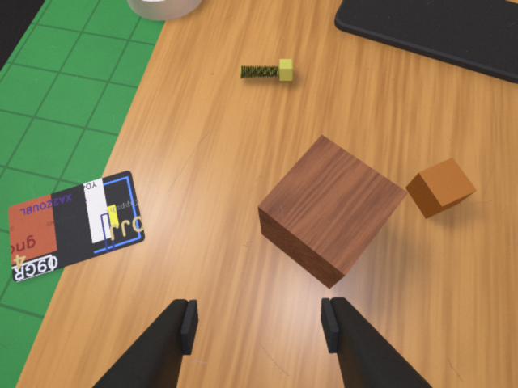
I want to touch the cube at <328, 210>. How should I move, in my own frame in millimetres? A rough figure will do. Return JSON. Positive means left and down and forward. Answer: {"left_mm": -35, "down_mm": -3, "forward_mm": 72}
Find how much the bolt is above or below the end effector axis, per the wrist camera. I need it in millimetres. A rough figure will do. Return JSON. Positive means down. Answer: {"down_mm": -67}
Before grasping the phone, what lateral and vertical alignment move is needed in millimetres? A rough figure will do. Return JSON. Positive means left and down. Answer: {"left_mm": -142, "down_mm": -96}
